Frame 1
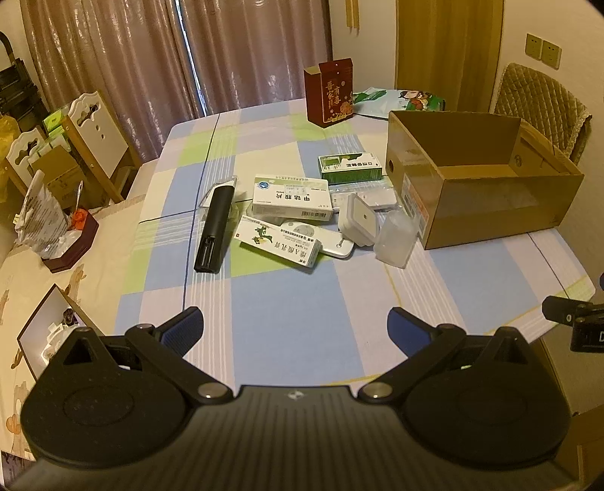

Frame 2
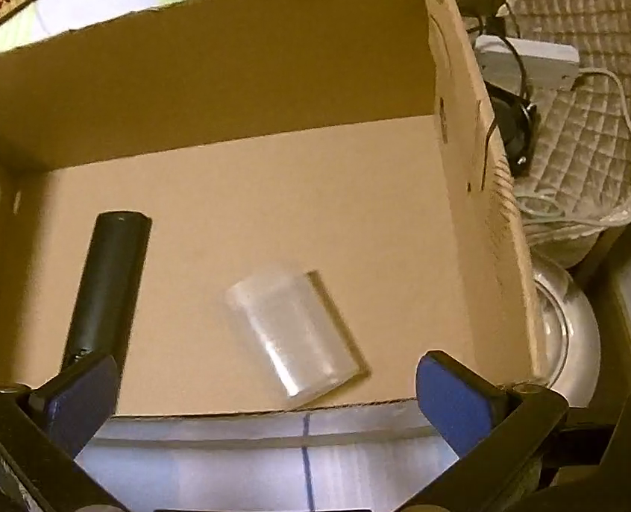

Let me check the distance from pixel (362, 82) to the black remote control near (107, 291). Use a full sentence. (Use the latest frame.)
Measured in 3D, the distance from pixel (362, 82) to the black remote control near (107, 291) is 8.1 inches.
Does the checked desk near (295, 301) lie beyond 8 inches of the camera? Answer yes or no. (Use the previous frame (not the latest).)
yes
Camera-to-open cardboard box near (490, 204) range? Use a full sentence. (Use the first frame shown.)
The open cardboard box near (490, 204) lies at roughly 12.7 inches from the camera.
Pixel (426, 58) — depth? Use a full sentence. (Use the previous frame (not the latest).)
The estimated depth of pixel (426, 58) from the camera is 29.4 inches.
